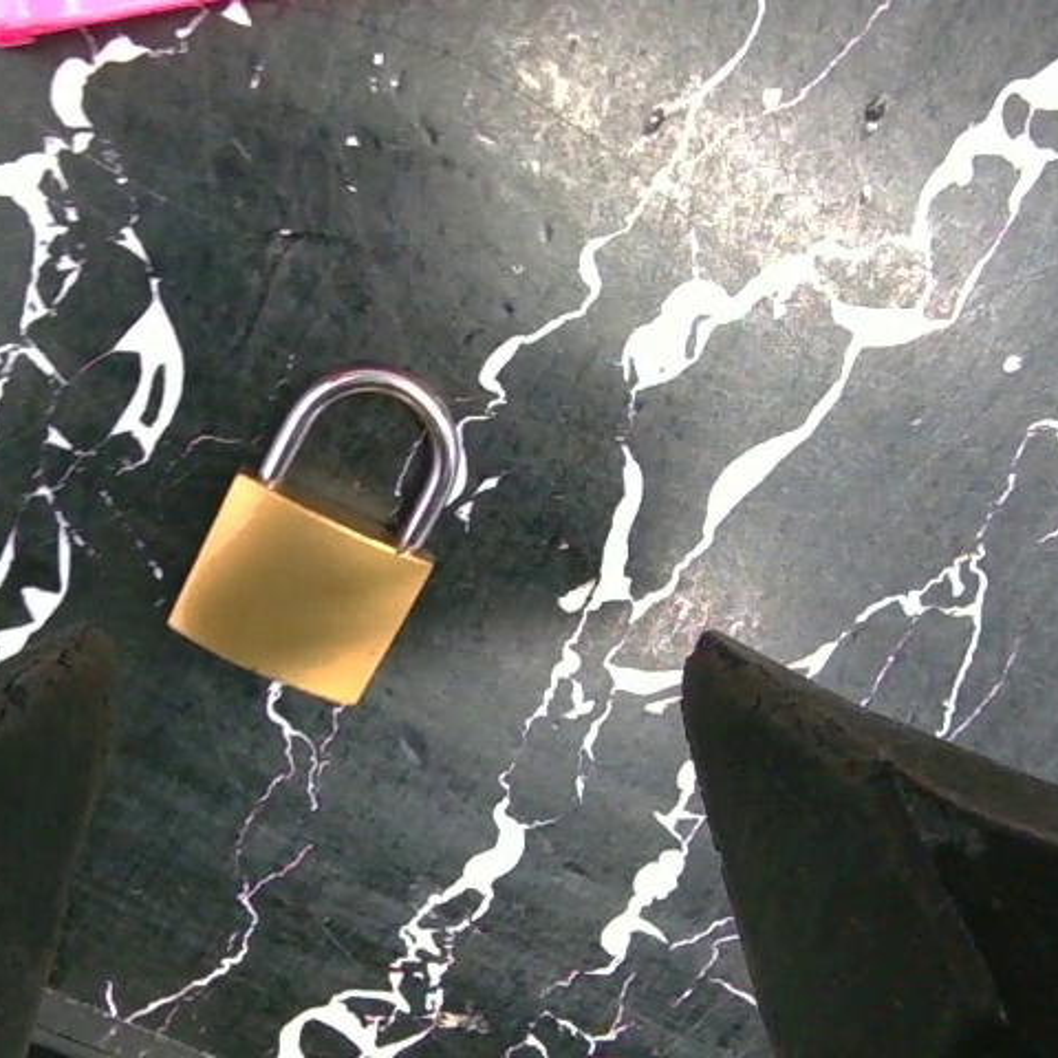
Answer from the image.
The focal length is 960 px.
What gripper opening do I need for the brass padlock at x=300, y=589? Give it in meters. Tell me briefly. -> The estimated width of the brass padlock at x=300, y=589 is 0.036 meters.
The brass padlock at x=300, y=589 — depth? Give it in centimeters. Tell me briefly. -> The estimated depth of the brass padlock at x=300, y=589 from the camera is 16.2 centimeters.
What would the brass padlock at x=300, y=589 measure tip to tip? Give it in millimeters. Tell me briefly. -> At its longest, the brass padlock at x=300, y=589 measures roughly 57 millimeters.
